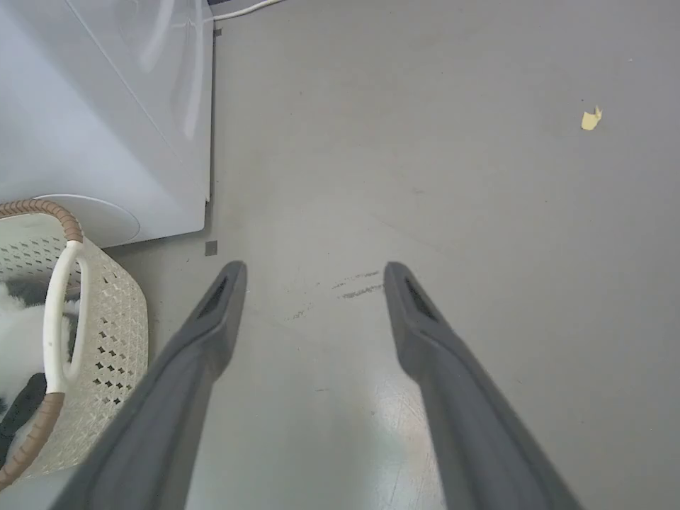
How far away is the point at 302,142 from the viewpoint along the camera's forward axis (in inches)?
18.88

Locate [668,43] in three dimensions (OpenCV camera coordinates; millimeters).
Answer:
(469, -302, 511)

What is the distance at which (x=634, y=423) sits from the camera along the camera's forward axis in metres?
0.325

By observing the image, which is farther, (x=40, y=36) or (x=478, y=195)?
(x=478, y=195)

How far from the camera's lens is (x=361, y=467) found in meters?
0.319

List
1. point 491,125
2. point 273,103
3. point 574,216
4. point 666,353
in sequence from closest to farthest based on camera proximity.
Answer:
point 666,353 → point 574,216 → point 491,125 → point 273,103

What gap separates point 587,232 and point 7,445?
59.1cm

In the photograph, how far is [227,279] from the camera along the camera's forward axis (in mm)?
95

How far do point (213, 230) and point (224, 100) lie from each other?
232 millimetres

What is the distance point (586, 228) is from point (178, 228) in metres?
0.457

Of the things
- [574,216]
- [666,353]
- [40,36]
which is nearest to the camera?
[40,36]

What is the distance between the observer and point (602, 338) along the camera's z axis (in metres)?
0.357

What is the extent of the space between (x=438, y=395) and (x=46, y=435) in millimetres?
252

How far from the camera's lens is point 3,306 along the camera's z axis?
29.4cm

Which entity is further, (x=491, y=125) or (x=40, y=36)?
(x=491, y=125)

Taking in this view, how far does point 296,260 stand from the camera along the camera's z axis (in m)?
0.408

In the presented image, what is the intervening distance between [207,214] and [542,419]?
0.427m

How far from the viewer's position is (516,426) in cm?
6.6

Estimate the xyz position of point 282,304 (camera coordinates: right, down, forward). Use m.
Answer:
(-0.065, 0.055, 0.386)

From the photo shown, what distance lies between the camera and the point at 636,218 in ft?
1.337

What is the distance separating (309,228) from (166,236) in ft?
0.612

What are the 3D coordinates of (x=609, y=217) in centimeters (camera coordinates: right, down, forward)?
(29.9, -4.3, 41.0)
